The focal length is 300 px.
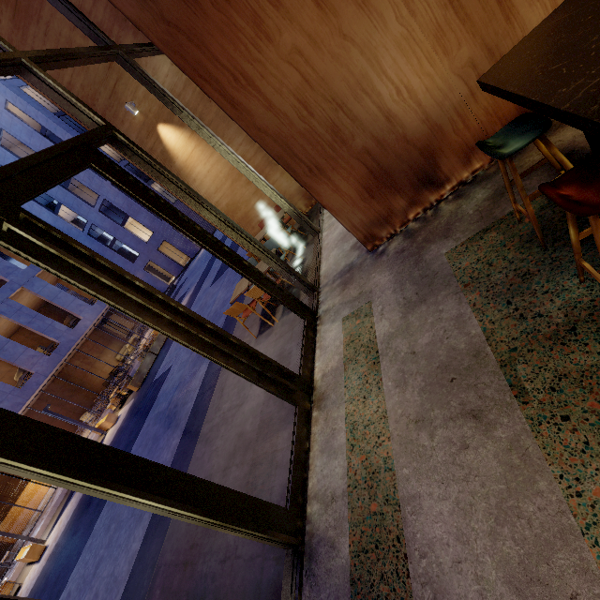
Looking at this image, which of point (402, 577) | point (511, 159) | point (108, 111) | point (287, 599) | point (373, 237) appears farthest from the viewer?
point (108, 111)

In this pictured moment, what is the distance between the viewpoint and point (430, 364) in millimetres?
2666

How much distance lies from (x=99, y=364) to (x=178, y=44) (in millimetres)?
28104

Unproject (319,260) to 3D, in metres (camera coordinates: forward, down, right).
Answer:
(5.78, -0.77, 0.37)

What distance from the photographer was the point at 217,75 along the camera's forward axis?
3.25 meters

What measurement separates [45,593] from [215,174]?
12323 mm

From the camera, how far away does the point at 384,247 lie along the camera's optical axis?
4.34m

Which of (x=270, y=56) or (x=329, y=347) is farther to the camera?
(x=329, y=347)

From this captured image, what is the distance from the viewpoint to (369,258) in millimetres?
4477

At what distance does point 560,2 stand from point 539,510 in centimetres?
408

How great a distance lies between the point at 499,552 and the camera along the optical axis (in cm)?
166

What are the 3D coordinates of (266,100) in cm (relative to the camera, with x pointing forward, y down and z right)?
(337, -223, -37)

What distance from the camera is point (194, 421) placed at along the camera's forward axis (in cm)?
713

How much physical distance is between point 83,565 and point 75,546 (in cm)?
189

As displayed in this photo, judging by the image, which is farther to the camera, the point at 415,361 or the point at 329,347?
the point at 329,347

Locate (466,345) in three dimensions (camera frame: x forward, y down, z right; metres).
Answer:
(2.51, 0.38, 1.39)

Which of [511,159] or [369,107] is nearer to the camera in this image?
[511,159]

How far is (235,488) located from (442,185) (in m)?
4.65

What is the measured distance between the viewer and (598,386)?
1738 mm

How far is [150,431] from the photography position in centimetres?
936

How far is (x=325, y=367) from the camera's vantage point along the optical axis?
3795 mm

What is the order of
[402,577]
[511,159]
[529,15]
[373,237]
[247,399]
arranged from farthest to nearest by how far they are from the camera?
1. [247,399]
2. [373,237]
3. [529,15]
4. [511,159]
5. [402,577]

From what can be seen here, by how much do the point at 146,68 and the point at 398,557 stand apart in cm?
910
